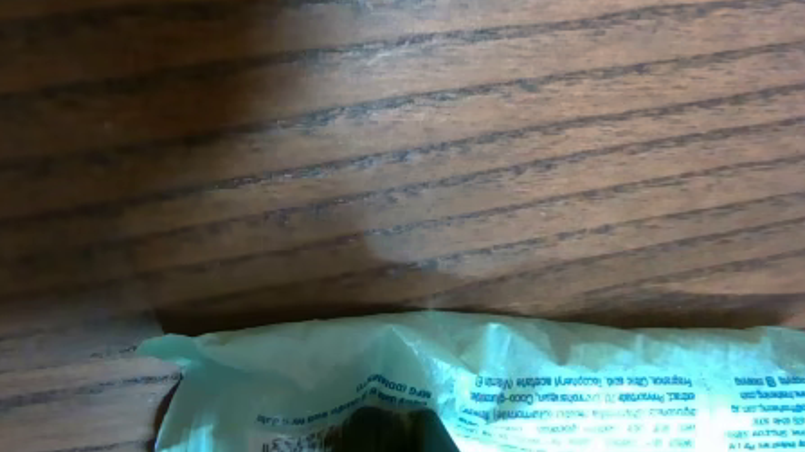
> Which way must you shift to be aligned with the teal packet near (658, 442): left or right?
Easy: right.
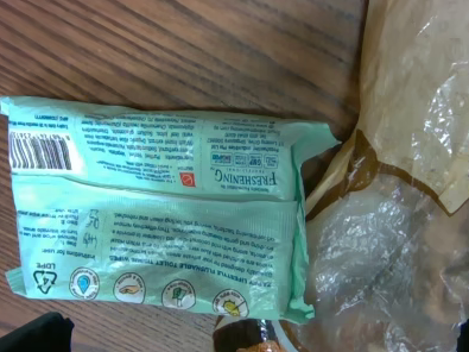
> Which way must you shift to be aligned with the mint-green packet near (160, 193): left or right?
Easy: left.
